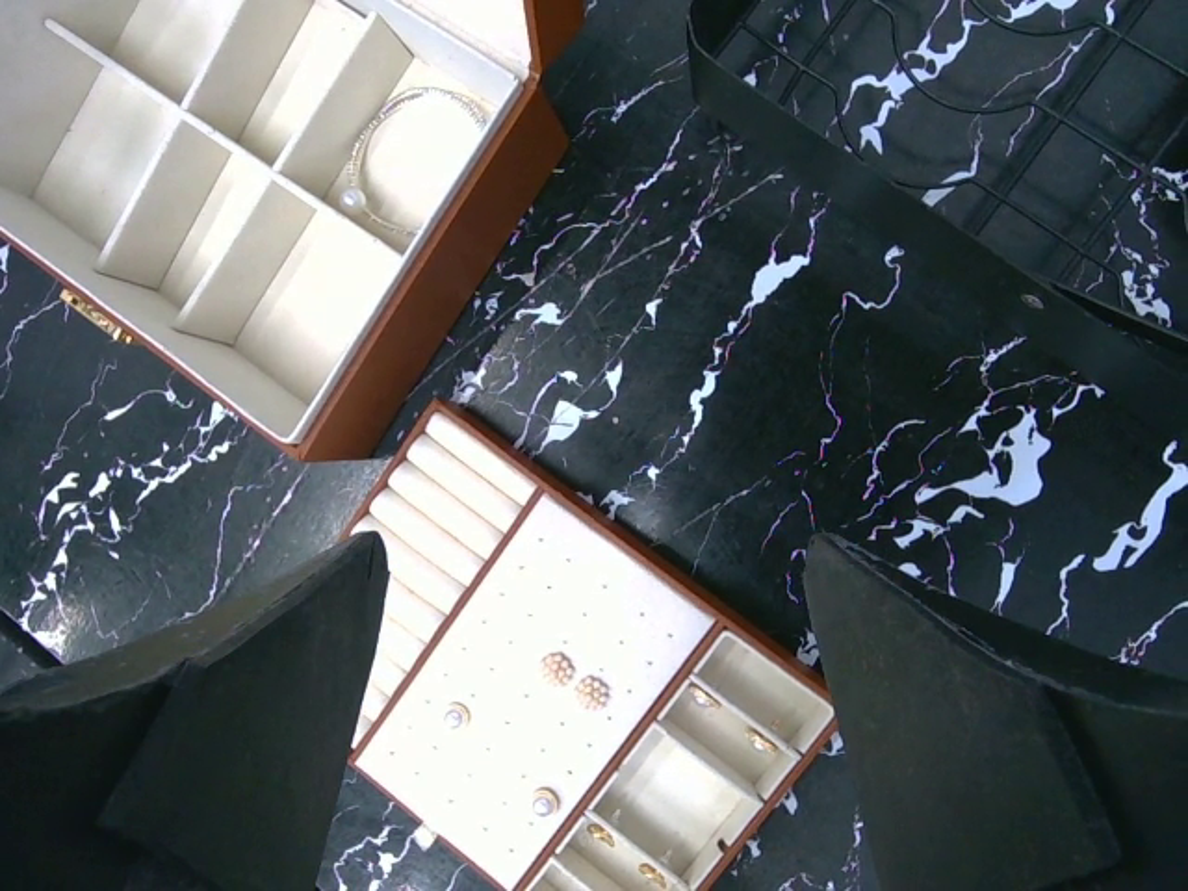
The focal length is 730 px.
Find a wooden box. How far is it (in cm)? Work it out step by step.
Pixel: (522, 593)
Edges: (434, 834), (646, 550)
Apparent size = √((646 − 434)² + (834 − 550)²) = 354 px
Actual size ≈ 15.5 cm
Distance from the camera = focal length × actual size ÷ apparent size = 730 × 15.5 ÷ 354 = 32.0 cm
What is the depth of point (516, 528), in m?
0.307
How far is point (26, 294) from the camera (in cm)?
37.1
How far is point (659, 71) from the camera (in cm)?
31.7
